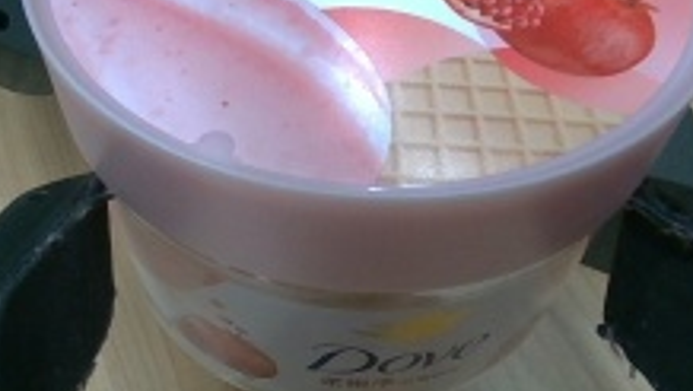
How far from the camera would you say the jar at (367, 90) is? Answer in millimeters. 73
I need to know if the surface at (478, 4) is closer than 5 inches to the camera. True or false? true
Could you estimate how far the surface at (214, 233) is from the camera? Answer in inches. 2.9
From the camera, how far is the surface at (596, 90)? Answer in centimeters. 7.5
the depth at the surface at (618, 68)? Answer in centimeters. 7.6
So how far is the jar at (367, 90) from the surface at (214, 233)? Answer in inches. 0.9
